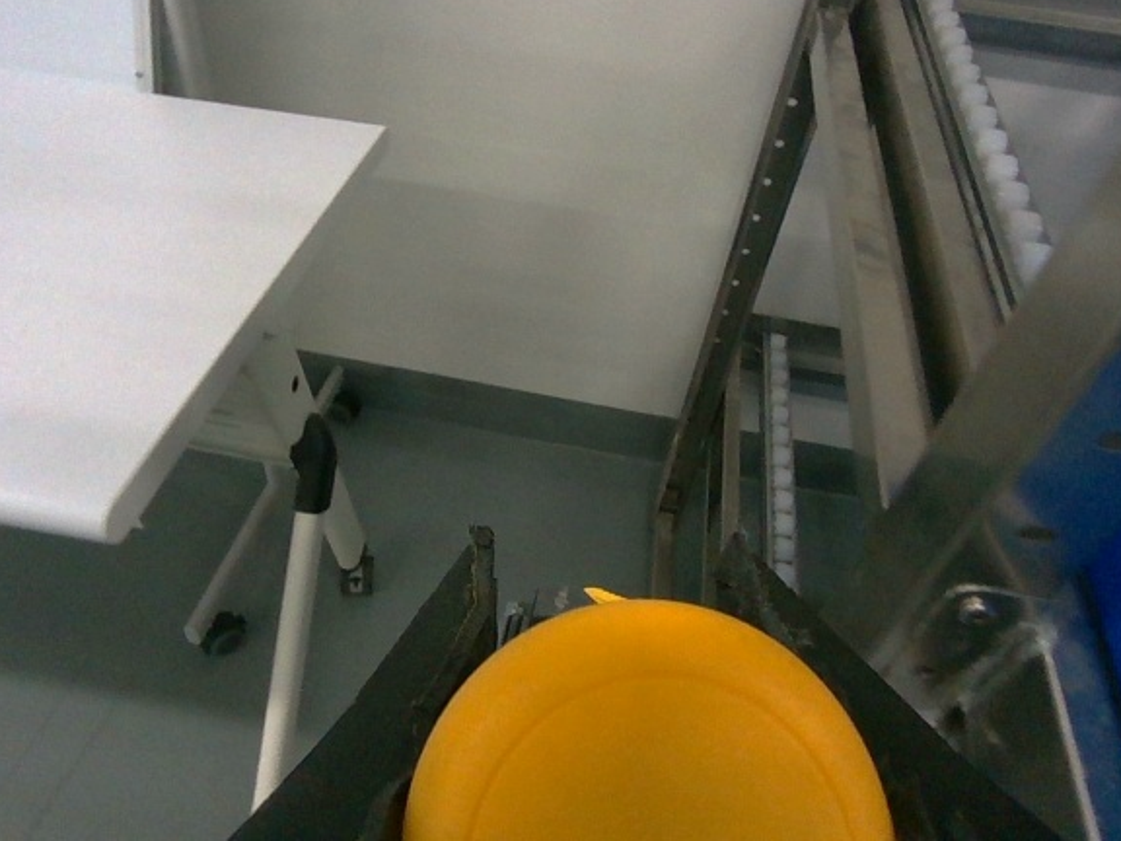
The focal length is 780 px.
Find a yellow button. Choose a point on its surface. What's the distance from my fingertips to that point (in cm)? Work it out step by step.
Where the fingertips would meet: at (604, 573), depth ≈ 10.1 cm
Yellow button: at (631, 719), depth ≈ 6.5 cm
Ahead = object depth - fingertip depth = 6.5 - 10.1 = -3.6 cm
Right of the fingertips ≈ -0.1 cm
Down from the fingertips ≈ 0.4 cm
Straight-line distance = sqrt(ahead^2 + right^2 + down^2) = sqrt((-3.6)^2 + (-0.1)^2 + 0.4^2) = 3.6 cm
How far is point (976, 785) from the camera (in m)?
0.063
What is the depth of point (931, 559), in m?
0.341
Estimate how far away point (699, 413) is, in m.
1.112
